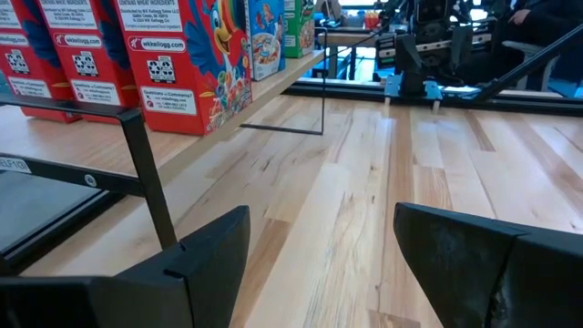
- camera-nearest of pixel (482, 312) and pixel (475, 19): Pixel (482, 312)
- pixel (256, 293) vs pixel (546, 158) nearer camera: Pixel (256, 293)
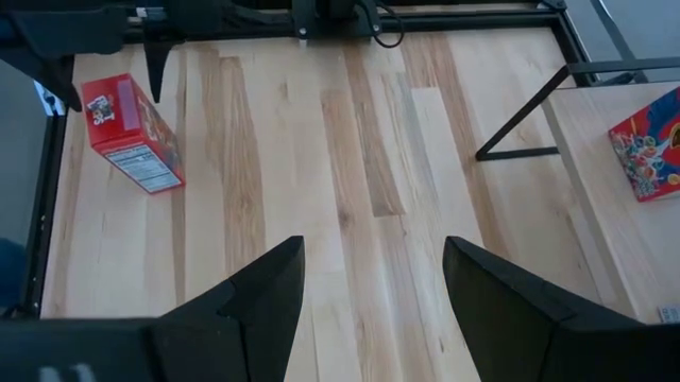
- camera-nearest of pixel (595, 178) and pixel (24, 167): Pixel (595, 178)
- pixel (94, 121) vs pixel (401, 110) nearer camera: Pixel (94, 121)
